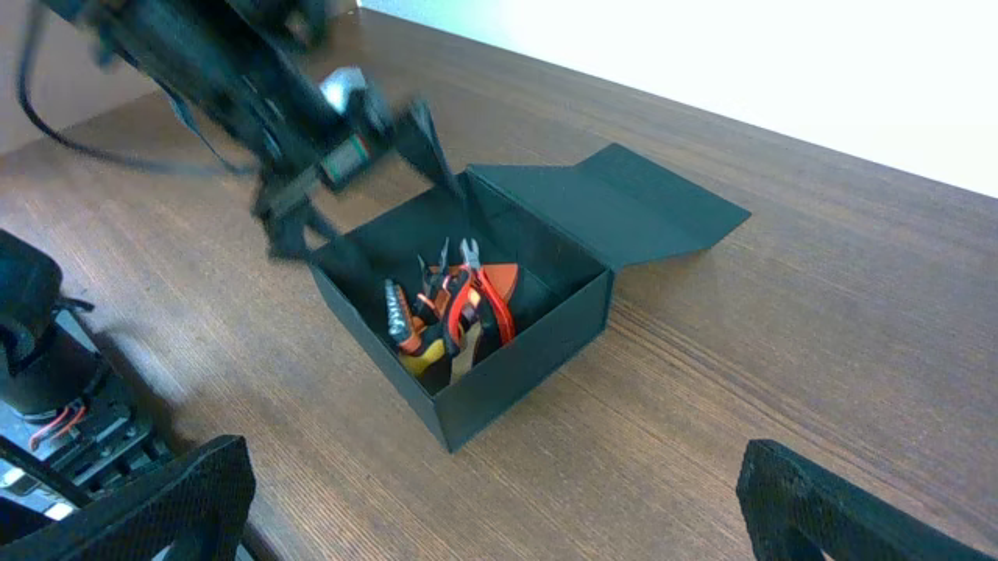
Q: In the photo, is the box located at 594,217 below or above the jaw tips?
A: Above
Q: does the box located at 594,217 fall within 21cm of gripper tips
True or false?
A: False
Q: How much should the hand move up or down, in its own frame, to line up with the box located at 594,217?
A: Down 7.8cm
